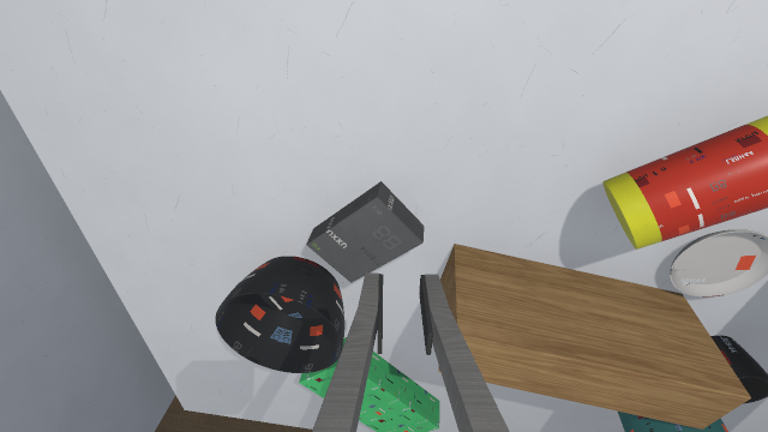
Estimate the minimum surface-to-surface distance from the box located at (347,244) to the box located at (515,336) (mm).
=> 33
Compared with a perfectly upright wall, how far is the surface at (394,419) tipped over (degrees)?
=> 90
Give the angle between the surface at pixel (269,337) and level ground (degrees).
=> 76
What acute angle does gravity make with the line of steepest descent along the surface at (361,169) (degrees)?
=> 90
